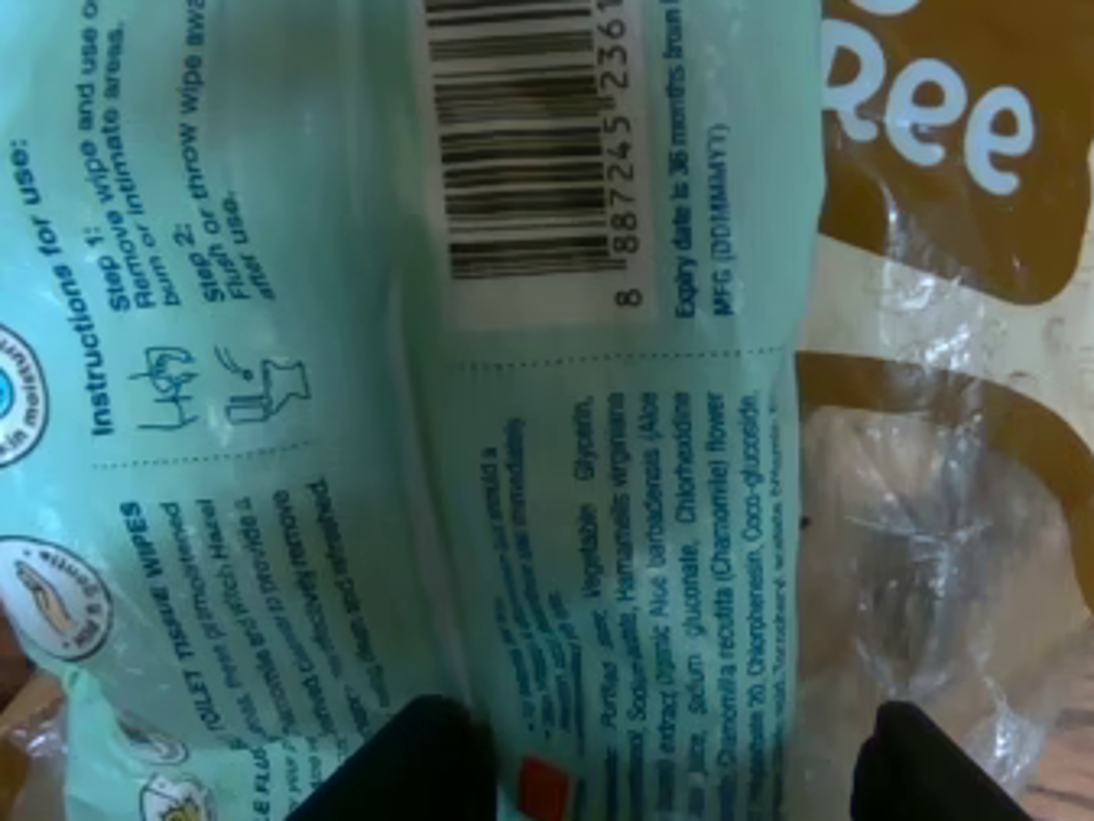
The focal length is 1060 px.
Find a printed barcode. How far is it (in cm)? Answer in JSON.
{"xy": [559, 21], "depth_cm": 7.2}
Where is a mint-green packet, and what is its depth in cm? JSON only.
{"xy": [319, 124], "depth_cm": 7.8}
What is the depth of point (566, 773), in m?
0.090
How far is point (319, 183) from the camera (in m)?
0.079
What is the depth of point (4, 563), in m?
0.088
